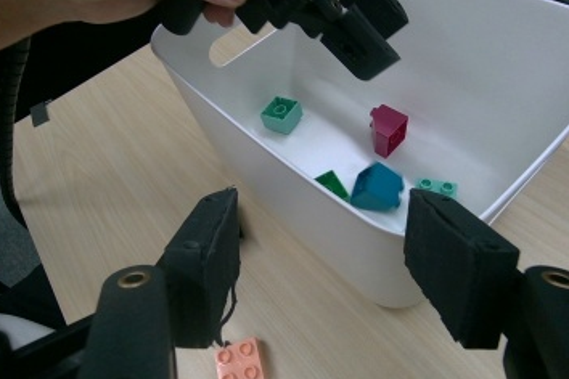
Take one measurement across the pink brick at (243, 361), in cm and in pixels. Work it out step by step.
Actual size ≈ 3.4 cm
Endpoints: (215, 366), (261, 359)
Apparent size = √((261 - 215)² + (366 - 359)²) = 47 px
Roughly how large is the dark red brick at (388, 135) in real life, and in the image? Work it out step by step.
Actual size ≈ 4.5 cm
Endpoints: (388, 106), (388, 154)
Apparent size = 154 - 106 = 48 px
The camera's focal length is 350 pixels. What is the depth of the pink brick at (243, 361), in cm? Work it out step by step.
Distance from the camera = focal length × actual size / apparent size = 350 × 3.4 / 47 = 25.3 cm
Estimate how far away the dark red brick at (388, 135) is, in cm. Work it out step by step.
Distance from the camera = focal length × actual size / apparent size = 350 × 4.5 / 48 = 32.8 cm
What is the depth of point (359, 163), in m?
0.338
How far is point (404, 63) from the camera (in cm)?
31.5
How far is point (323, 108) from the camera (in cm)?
38.3
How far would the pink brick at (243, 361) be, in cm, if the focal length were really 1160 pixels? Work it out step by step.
Distance from the camera = focal length × actual size / apparent size = 1160 × 3.4 / 47 = 83.9 cm
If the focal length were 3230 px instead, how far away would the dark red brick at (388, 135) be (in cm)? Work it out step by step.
Distance from the camera = focal length × actual size / apparent size = 3230 × 4.5 / 48 = 302.8 cm
